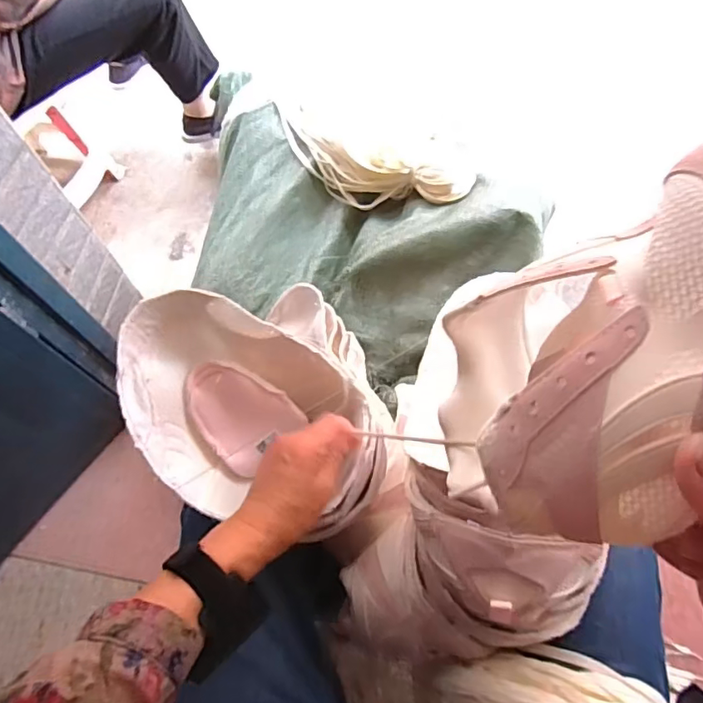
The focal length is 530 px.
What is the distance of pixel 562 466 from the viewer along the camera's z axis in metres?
0.234

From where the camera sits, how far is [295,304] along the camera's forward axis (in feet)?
2.168

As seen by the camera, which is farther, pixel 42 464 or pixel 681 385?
pixel 42 464

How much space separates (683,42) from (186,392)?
2.072m

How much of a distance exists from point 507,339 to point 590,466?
0.139 meters

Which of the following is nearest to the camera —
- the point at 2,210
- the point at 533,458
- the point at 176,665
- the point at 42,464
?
the point at 533,458

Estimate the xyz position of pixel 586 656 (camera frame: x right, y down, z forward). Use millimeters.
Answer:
(201, 258, 474)

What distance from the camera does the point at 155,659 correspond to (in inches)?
13.22

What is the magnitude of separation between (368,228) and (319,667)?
58.4 centimetres

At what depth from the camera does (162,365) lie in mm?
456

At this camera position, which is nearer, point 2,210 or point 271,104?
point 2,210

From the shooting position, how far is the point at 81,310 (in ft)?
2.750

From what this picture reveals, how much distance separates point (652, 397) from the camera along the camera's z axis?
207 mm

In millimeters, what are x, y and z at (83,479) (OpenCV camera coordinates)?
(-471, 220, 985)

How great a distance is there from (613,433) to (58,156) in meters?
1.696

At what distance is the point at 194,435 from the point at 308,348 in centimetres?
12.7

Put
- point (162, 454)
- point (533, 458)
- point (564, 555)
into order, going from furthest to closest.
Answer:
point (162, 454), point (564, 555), point (533, 458)

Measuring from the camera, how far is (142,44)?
3.468 feet

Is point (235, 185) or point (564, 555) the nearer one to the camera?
point (564, 555)

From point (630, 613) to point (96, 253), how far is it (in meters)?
0.896

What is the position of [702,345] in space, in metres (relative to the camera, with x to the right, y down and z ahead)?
(0.137, -0.003, 0.202)

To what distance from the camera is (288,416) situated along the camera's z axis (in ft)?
1.614

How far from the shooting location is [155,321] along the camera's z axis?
442mm
